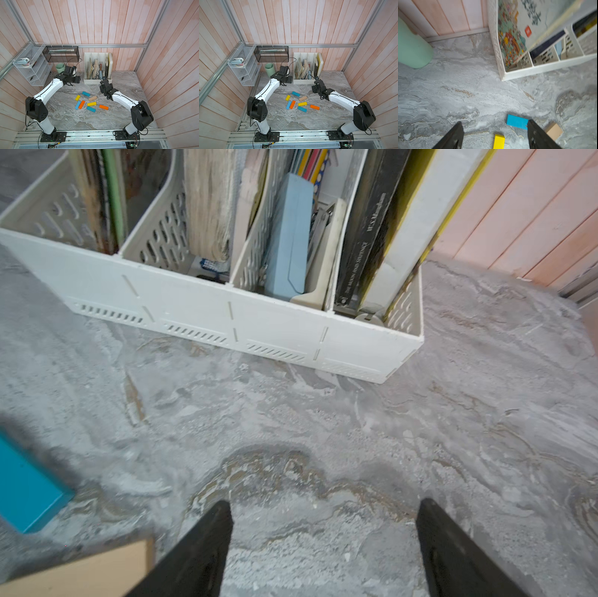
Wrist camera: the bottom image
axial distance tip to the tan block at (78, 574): 0.03 m.
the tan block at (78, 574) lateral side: Left.
